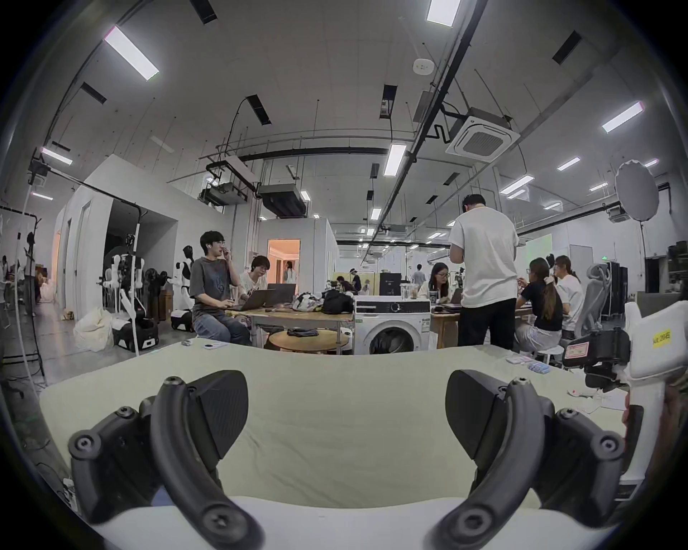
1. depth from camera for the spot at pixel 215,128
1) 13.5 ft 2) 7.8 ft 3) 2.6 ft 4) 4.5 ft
1)
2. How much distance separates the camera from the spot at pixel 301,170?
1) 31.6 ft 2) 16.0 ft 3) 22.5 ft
3)
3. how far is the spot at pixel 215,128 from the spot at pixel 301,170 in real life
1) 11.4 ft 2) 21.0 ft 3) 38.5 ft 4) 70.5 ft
1)
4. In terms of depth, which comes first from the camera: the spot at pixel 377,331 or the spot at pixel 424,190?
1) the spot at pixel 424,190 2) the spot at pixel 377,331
2)
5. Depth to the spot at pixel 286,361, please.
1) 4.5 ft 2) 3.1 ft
2)
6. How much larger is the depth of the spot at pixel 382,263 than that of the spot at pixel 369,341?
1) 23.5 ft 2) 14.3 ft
1)
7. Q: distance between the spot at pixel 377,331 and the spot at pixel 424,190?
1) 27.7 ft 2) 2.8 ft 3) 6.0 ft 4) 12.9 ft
1)
